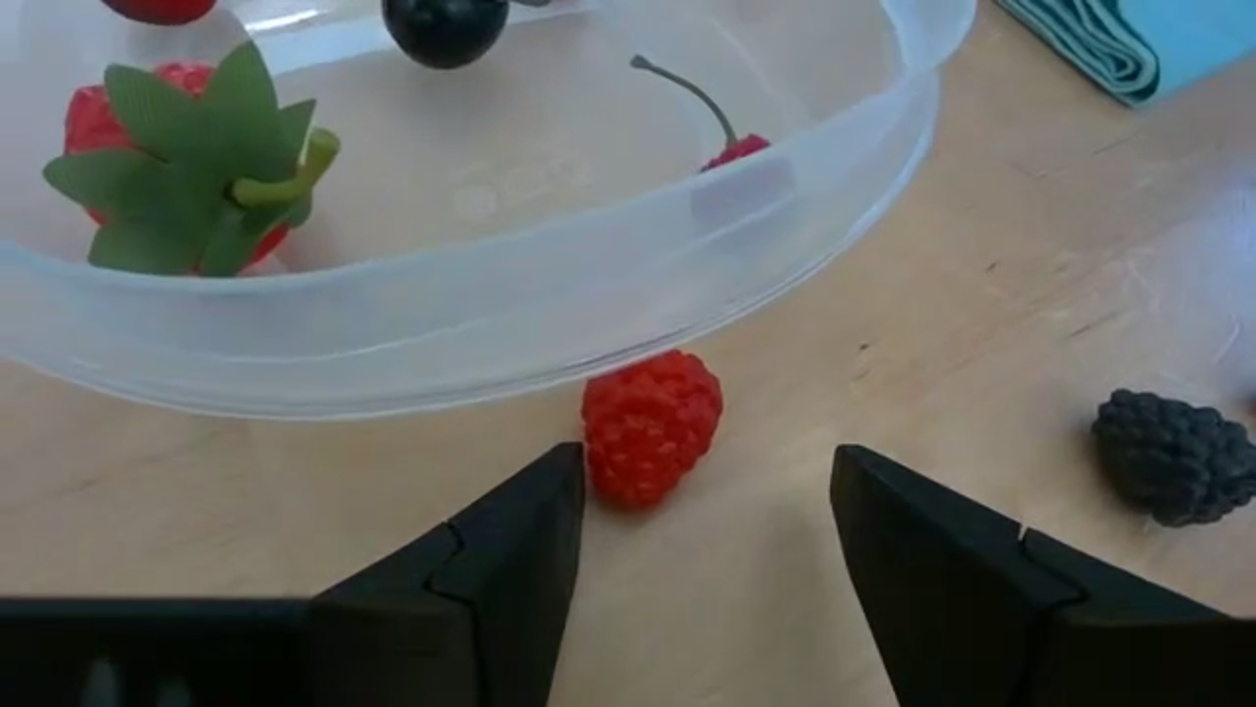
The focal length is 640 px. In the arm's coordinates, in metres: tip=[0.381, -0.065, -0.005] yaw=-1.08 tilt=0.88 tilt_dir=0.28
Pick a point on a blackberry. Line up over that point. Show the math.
Blackberry: at (1174, 456)
Where the gripper would land: (692, 471)
Offset right in the picture ≈ 0.088 m
Offset up in the picture ≈ 0.004 m
Picture right, in the arm's axes = (cos(yaw), sin(yaw)) = (cos(-1.08), sin(-1.08)) = (0.471, -0.882)
Picture up, in the arm's axes = (-sin(yaw), cos(yaw)) = (0.882, 0.471)
Move = offset right × picture right + offset up × picture up = 0.088 × (0.471, -0.882) + 0.004 × (0.882, 0.471) = (0.045, -0.076) m
New position = tip + move = (0.381, -0.065) + (0.045, -0.076) = (0.426, -0.141) m
Length of the move = √(0.045² + (-0.076)²) = 0.088 m
Lined up before the move (within 0.02 m)? 0.088 ≥ 0.02, so no
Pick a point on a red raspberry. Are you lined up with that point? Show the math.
Red raspberry: at (652, 427)
Where the gripper would land: (692, 471)
Offset right in the picture ≈ -0.010 m
Offset up in the picture ≈ 0.003 m
Picture right, in the arm's axes = (cos(yaw), sin(yaw)) = (cos(-1.08), sin(-1.08)) = (0.471, -0.882)
Picture up, in the arm's axes = (-sin(yaw), cos(yaw)) = (0.882, 0.471)
Move = offset right × picture right + offset up × picture up = -0.010 × (0.471, -0.882) + 0.003 × (0.882, 0.471) = (-0.002, 0.010) m
New position = tip + move = (0.381, -0.065) + (-0.002, 0.010) = (0.379, -0.055) m
Length of the move = √((-0.002)² + 0.010²) = 0.010 m
Lined up (within 0.02 m)? 0.010 < 0.02, so yes
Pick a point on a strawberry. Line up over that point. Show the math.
Strawberry: at (185, 167)
Where the gripper would land: (692, 471)
Offset right in the picture ≈ -0.082 m
Offset up in the picture ≈ 0.033 m
Picture right, in the arm's axes = (cos(yaw), sin(yaw)) = (cos(-1.08), sin(-1.08)) = (0.471, -0.882)
Picture up, in the arm's axes = (-sin(yaw), cos(yaw)) = (0.882, 0.471)
Move = offset right × picture right + offset up × picture up = -0.082 × (0.471, -0.882) + 0.033 × (0.882, 0.471) = (-0.010, 0.088) m
New position = tip + move = (0.381, -0.065) + (-0.010, 0.088) = (0.371, 0.023) m
Length of the move = √((-0.010)² + 0.088²) = 0.089 m
Lined up before the move (within 0.02 m)? 0.089 ≥ 0.02, so no
